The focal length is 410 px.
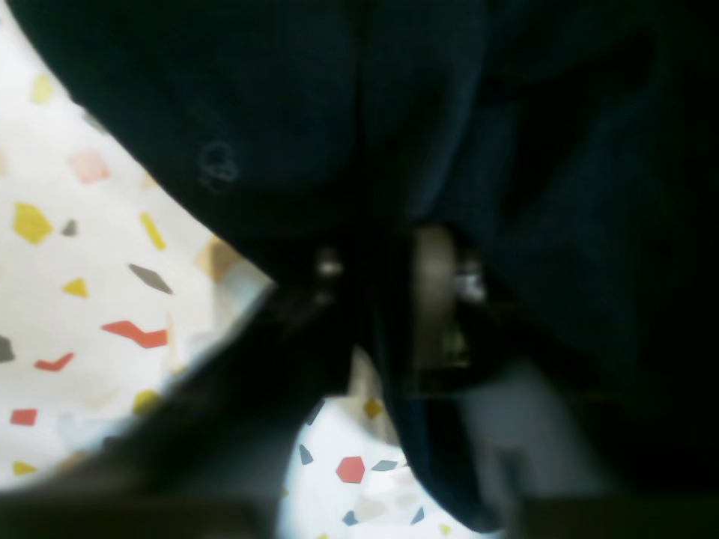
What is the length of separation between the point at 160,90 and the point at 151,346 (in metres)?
0.08

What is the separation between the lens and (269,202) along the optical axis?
4.93 inches

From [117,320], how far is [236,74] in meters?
0.09

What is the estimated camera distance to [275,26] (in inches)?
4.58

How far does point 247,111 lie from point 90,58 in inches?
1.70

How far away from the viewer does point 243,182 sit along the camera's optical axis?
0.12m

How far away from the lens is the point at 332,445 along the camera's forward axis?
16.1 centimetres

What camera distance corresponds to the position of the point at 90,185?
0.431ft

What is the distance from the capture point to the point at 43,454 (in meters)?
0.15

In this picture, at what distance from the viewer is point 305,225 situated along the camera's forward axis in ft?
0.41

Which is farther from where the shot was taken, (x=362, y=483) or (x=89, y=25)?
(x=362, y=483)

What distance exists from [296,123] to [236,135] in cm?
1.8

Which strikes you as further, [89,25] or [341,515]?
[341,515]

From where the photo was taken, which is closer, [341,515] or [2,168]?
[2,168]

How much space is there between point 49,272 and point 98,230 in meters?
0.02

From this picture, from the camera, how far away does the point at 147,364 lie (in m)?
0.15

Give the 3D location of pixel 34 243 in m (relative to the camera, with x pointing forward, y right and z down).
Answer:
(0.134, -0.101, -0.008)

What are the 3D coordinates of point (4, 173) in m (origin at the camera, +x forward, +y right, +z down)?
(0.129, -0.105, -0.029)

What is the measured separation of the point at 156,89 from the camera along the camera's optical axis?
0.12 metres

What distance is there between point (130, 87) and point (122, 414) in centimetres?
11.0

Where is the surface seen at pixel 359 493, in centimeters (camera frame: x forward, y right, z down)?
(16.8, 0.1, 9.3)
